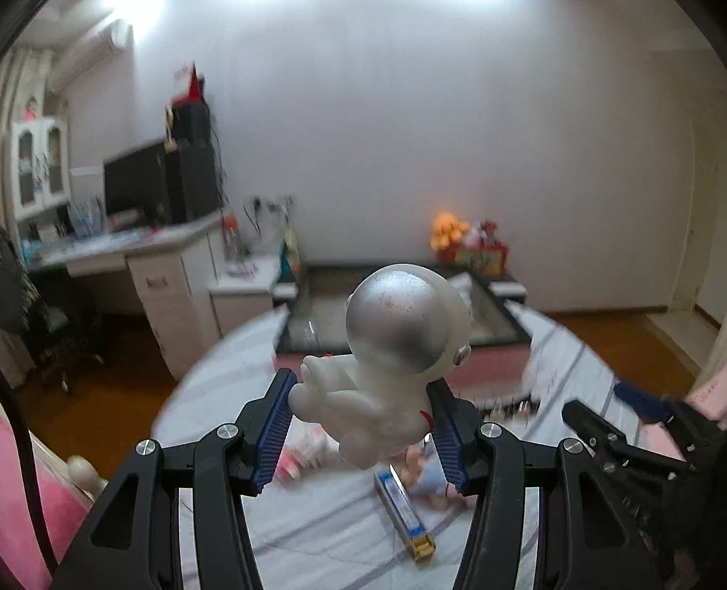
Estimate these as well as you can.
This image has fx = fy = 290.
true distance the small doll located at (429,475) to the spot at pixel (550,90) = 186.5 cm
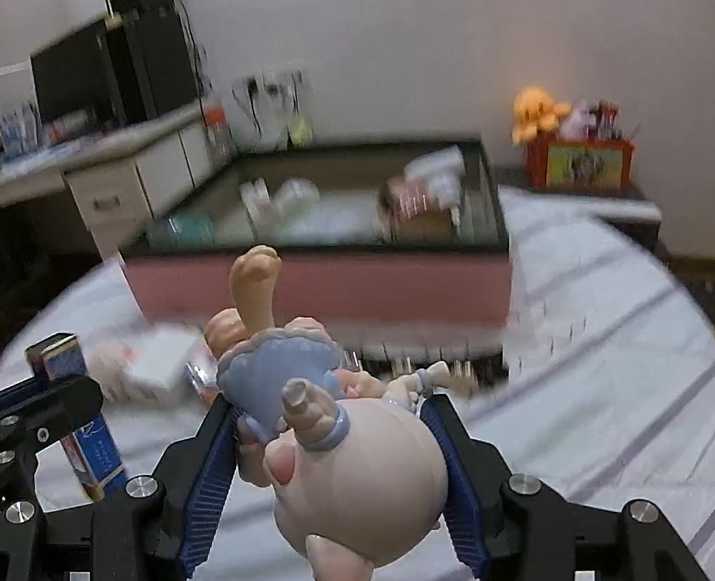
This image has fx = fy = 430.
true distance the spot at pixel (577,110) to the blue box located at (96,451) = 134.1 cm
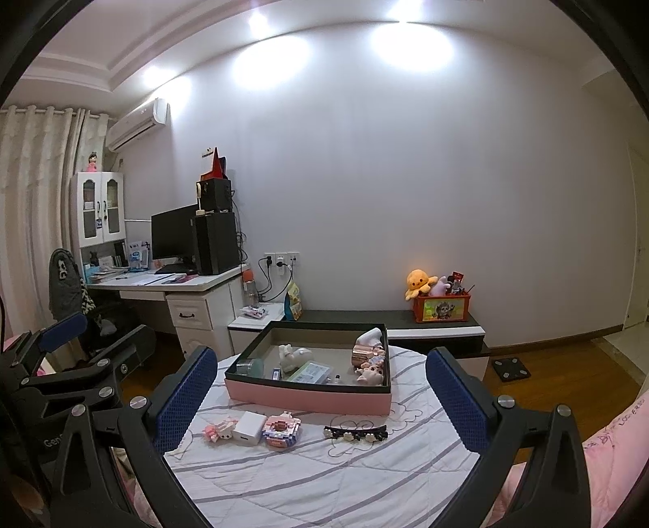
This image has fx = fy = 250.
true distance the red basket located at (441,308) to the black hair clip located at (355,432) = 115.5 cm
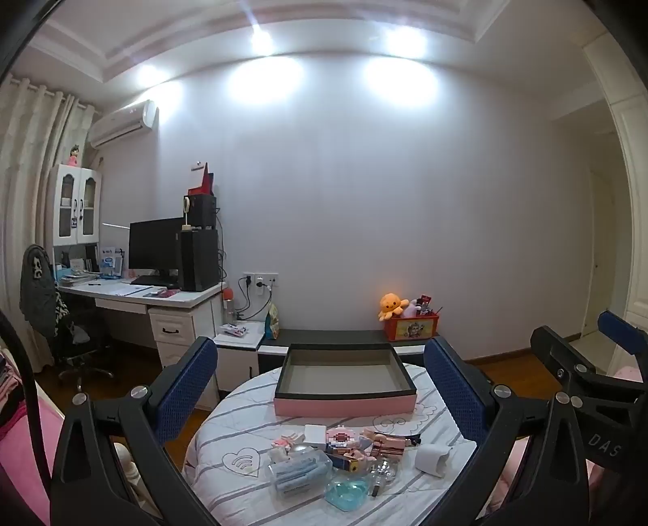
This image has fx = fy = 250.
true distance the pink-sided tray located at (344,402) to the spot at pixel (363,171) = 144.8 cm
